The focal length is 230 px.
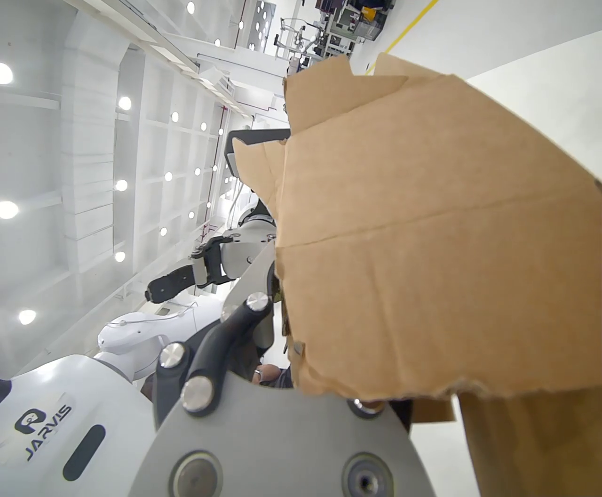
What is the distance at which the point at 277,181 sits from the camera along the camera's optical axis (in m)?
0.128

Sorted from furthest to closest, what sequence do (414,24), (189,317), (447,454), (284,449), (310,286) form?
(414,24), (189,317), (447,454), (310,286), (284,449)

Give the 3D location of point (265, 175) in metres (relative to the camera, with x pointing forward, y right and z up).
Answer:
(0.133, -0.016, 0.038)

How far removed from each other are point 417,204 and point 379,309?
3.2 centimetres

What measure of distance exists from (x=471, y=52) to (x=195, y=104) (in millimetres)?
6585

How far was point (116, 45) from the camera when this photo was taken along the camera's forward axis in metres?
3.495

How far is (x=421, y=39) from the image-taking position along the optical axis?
1.889 meters

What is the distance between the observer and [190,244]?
22.826 feet

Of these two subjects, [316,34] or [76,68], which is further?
[316,34]

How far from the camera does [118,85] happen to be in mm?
3861

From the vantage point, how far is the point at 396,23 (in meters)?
2.571

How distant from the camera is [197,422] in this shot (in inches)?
2.04

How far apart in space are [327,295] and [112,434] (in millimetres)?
429

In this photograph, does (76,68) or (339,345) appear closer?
(339,345)

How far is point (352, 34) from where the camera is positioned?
3.450m

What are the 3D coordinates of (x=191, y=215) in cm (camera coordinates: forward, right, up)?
(696.9, -316.6, 70.8)

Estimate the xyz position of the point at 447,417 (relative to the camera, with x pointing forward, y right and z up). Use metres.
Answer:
(0.061, 0.046, -0.053)

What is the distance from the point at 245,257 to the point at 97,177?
17.494 feet

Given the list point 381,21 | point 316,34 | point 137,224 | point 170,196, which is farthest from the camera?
point 170,196

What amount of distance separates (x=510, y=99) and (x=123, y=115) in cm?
565.4

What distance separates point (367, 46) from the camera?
356.3 centimetres

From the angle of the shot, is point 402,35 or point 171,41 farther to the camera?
point 171,41

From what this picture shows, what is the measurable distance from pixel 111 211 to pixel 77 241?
85.6 centimetres
